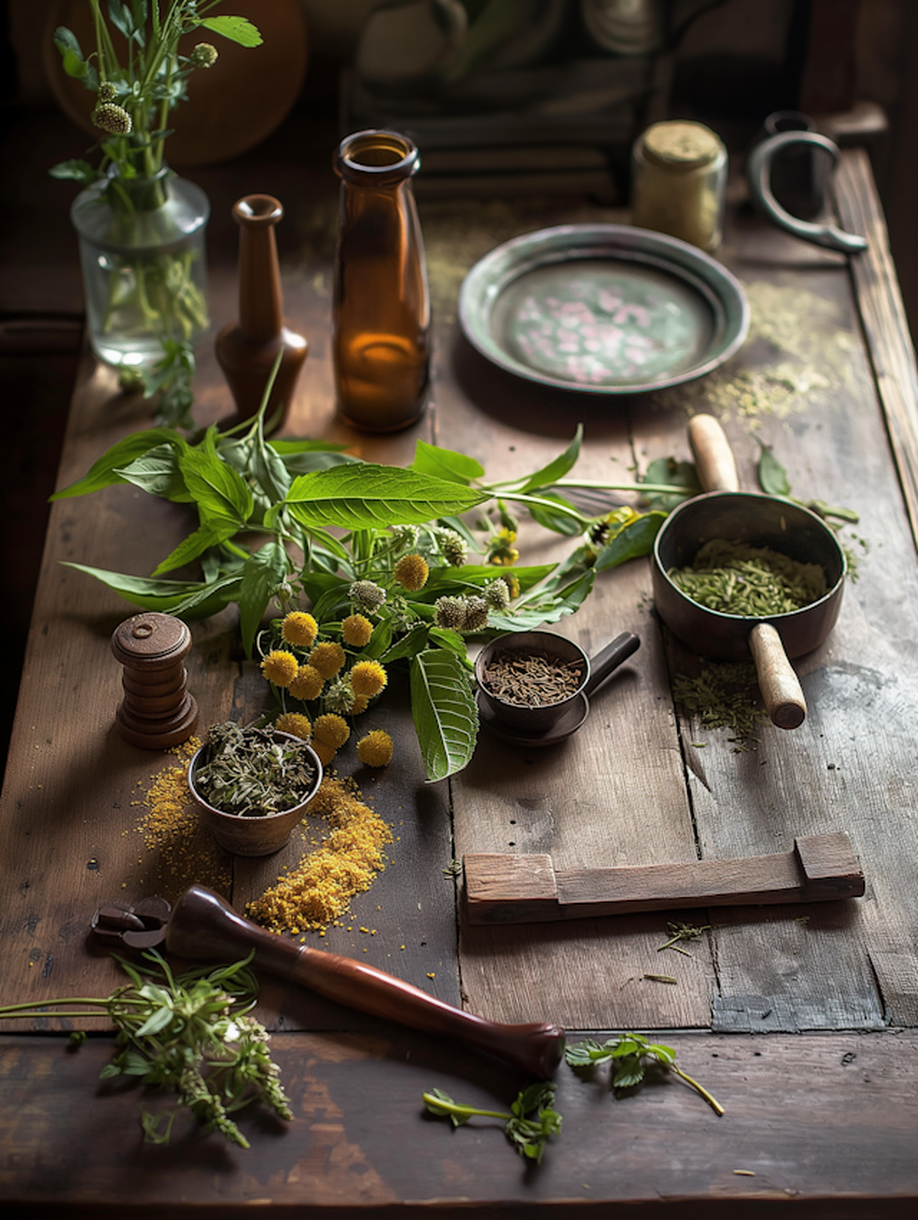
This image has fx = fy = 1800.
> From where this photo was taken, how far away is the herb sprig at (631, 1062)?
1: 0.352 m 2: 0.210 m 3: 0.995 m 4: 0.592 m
3
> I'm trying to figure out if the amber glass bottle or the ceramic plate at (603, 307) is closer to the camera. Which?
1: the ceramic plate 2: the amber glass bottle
2
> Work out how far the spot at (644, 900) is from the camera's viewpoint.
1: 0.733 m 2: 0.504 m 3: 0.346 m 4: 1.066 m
4
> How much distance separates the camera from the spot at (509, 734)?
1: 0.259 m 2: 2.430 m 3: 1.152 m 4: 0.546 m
3
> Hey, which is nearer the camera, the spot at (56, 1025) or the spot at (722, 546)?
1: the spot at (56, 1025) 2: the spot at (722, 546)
1
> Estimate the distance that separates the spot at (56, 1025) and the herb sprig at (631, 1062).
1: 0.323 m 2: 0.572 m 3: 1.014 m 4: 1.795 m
1
